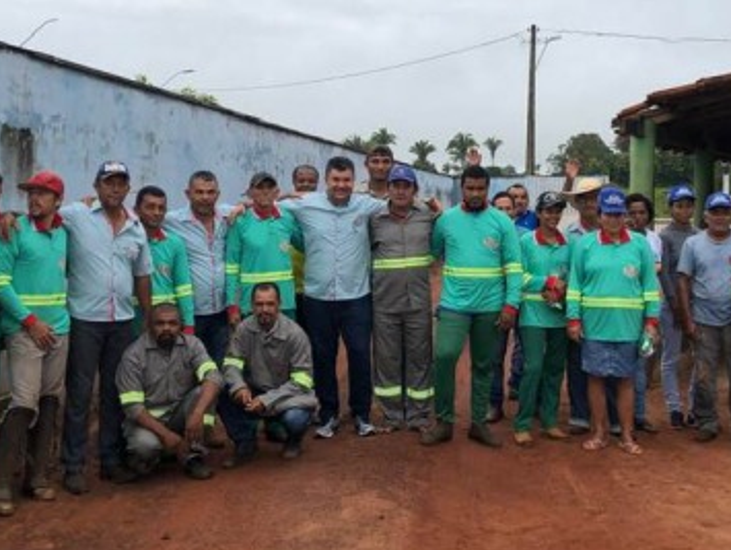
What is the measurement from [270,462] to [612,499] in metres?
2.07

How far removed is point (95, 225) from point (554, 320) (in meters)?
3.10

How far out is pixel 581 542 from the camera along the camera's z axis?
16.4 feet

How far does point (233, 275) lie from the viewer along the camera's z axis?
22.1 ft

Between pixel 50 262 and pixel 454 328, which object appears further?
pixel 454 328

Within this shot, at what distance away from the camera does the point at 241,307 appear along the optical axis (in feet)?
22.1

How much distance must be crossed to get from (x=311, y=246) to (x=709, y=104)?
462cm

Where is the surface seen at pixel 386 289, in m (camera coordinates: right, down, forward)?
(0.14, 0.09, 6.79)

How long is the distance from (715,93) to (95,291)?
19.9 feet

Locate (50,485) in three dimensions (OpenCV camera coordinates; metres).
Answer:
(-1.78, 1.18, 5.86)

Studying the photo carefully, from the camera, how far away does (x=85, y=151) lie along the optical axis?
27.6ft

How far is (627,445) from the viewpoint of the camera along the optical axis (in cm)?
669

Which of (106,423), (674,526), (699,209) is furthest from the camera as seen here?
(699,209)

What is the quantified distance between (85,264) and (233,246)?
1.11 meters

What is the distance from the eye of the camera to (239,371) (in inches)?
244

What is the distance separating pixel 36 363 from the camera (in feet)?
18.6

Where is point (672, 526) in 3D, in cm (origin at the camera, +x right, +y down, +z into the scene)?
(156, 127, 521)

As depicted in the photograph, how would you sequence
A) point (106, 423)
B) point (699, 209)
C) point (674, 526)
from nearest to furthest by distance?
point (674, 526), point (106, 423), point (699, 209)

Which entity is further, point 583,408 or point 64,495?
point 583,408

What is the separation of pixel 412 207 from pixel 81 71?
3300 millimetres

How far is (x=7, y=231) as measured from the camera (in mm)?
5540

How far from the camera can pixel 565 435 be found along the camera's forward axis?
7054mm

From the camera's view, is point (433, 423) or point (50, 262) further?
point (433, 423)
